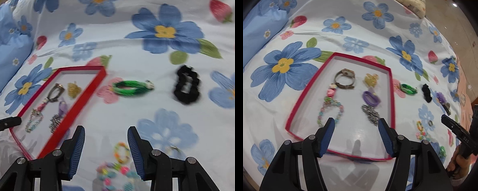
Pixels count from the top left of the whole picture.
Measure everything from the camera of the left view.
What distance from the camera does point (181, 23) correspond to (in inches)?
14.37

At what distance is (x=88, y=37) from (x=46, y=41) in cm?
30.0

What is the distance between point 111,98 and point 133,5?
1.270ft

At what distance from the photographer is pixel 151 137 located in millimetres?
191

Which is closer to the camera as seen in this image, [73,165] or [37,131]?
[73,165]

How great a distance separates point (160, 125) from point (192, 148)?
6.9 centimetres

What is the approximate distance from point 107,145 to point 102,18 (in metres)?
0.47

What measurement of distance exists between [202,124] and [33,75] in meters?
0.62

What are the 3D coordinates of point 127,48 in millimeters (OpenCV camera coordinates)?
(33, -149, 378)

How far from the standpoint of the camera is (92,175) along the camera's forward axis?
6.35 inches

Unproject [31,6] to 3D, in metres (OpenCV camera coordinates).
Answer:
(-0.459, -0.507, 0.443)

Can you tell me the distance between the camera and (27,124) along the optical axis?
0.29 m

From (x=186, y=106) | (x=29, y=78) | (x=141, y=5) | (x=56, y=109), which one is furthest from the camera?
(x=29, y=78)

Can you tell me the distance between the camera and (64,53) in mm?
476

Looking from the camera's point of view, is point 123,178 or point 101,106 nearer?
point 123,178

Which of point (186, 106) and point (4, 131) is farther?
point (4, 131)

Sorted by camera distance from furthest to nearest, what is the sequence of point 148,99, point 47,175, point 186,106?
point 148,99
point 186,106
point 47,175

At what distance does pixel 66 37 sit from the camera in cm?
51.9

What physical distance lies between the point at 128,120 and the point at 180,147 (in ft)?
0.34

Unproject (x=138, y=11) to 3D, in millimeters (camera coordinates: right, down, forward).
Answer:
(90, -324, 402)

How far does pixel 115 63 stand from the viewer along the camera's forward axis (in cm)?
34.8

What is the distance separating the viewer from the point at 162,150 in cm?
17.2

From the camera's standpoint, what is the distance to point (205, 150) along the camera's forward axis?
144 mm
